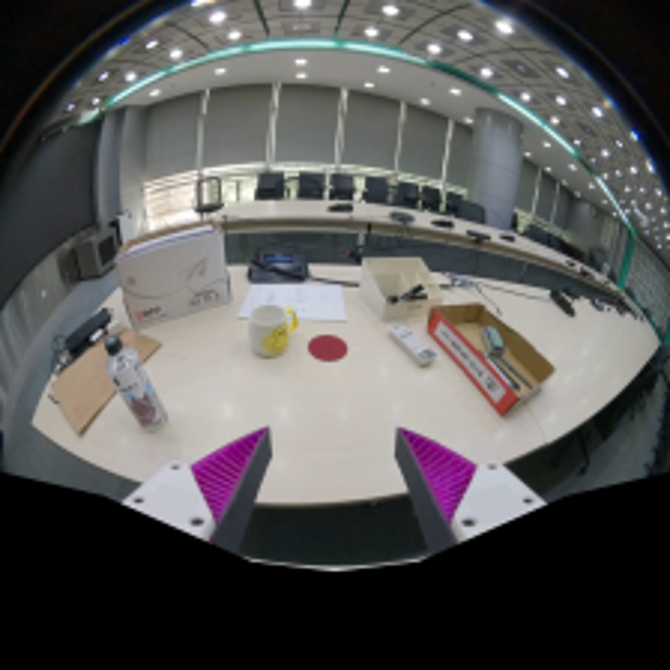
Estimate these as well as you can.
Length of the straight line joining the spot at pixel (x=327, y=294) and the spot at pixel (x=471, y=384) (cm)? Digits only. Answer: 49.3
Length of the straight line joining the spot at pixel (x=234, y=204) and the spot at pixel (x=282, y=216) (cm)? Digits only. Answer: 87.1
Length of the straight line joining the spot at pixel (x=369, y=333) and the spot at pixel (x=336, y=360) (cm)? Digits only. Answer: 13.9
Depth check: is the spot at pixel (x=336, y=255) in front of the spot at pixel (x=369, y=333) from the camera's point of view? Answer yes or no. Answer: No.
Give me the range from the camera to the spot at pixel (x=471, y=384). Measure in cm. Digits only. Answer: 53.8
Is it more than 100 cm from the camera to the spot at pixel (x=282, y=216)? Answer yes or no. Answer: Yes.
